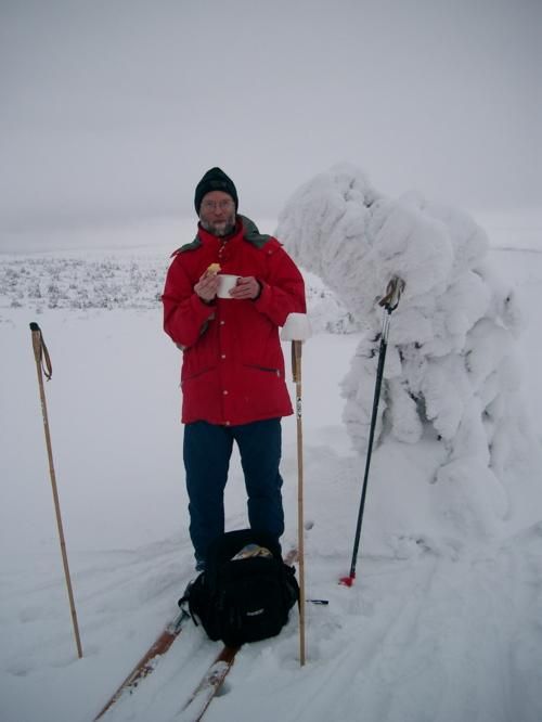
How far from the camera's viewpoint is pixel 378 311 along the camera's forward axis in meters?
3.21

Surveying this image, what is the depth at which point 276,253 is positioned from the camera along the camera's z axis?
2.48 m

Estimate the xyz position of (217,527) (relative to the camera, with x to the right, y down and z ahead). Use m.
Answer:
(-0.36, 1.12, 2.62)

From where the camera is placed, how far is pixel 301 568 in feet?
6.57

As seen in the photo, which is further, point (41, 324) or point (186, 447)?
point (41, 324)

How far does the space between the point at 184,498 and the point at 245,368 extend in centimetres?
195

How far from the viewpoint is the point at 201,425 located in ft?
8.16

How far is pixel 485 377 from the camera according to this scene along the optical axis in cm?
313

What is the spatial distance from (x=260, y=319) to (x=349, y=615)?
1837mm

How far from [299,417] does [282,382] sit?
469 mm

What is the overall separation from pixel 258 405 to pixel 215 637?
129 centimetres

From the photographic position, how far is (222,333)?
2.40 m

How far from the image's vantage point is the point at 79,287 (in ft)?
59.9

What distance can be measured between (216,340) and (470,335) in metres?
2.09

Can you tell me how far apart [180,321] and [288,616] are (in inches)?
72.6

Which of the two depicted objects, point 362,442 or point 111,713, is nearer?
point 111,713

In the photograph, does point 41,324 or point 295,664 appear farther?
point 41,324

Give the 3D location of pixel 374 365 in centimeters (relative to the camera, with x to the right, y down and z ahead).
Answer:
(88, 4, 332)

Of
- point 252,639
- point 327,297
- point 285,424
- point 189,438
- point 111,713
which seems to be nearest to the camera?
point 111,713

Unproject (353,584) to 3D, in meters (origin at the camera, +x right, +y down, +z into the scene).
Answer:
(0.54, 1.45, 2.51)

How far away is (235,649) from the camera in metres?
2.09

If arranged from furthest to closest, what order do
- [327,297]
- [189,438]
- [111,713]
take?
1. [327,297]
2. [189,438]
3. [111,713]

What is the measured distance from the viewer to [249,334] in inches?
95.6
